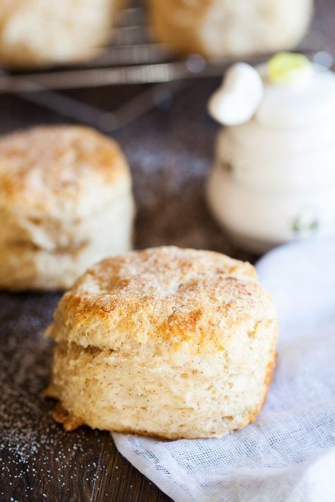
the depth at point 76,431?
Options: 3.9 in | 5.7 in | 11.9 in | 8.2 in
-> 11.9 in
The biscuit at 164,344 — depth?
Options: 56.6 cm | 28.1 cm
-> 28.1 cm
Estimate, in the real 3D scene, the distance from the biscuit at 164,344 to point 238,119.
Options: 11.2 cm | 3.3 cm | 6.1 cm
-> 11.2 cm
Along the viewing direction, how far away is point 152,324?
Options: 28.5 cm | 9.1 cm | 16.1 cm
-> 28.5 cm
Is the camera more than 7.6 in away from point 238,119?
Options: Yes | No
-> Yes
